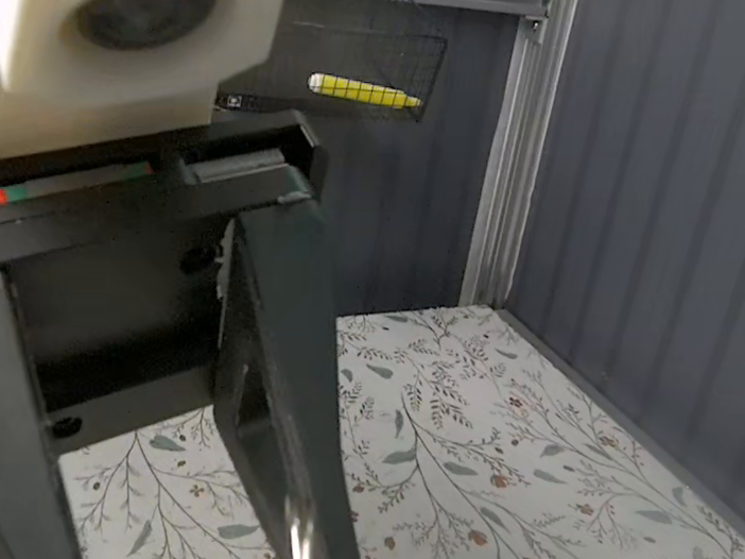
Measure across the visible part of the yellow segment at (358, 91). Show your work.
Actual size ≈ 11.2 cm
Edges: (307, 81), (420, 104)
Size in pixels = √((420 - 307)² + (104 - 81)²) = 115 px
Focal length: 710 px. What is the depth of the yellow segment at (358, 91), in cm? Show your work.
Distance = focal length × actual size / size in pixels = 710 × 11.2 / 115 = 69.1 cm
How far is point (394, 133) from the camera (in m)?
0.86
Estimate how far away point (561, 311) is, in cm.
88.6
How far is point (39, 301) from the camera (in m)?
0.14
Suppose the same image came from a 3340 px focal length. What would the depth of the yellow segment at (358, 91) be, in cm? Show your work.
Distance = focal length × actual size / size in pixels = 3340 × 11.2 / 115 = 325.3 cm
